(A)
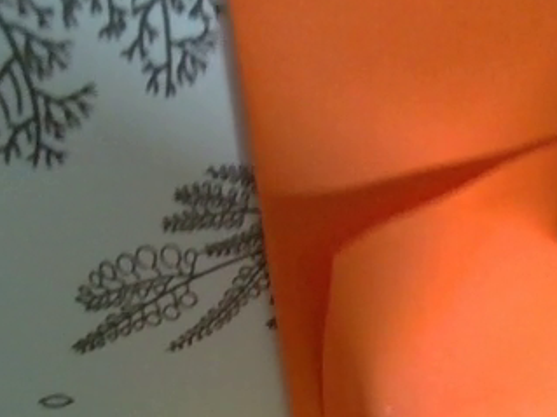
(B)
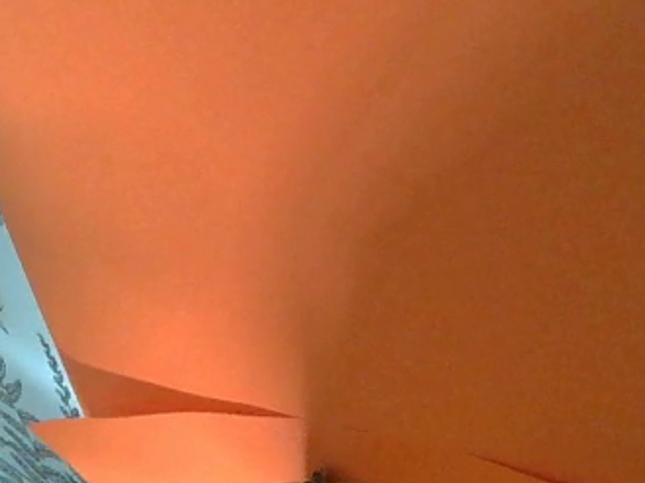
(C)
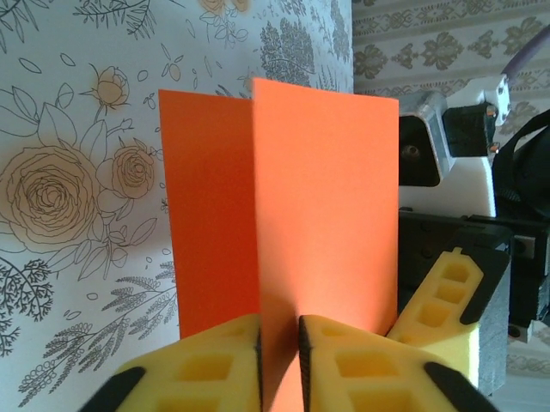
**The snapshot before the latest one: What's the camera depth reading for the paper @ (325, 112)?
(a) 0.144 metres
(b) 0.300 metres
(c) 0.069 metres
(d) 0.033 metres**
c

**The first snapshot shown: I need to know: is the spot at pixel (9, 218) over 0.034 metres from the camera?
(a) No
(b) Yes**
b

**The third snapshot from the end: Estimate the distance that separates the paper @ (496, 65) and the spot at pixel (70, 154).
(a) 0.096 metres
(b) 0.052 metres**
b

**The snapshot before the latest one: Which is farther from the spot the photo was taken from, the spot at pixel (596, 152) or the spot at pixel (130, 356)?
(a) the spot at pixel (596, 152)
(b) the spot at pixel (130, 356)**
b

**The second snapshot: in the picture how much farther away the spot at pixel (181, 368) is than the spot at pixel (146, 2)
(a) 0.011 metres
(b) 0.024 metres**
b

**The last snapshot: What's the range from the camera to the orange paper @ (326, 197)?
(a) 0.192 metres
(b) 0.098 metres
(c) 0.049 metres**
b

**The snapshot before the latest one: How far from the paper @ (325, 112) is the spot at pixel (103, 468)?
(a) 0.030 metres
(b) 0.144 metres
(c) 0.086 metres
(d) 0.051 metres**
c

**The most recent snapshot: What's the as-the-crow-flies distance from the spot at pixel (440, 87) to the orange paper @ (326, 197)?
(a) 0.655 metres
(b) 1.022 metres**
a

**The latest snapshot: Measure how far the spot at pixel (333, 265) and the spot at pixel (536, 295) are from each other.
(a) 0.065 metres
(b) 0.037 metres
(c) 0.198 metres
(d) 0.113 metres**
d

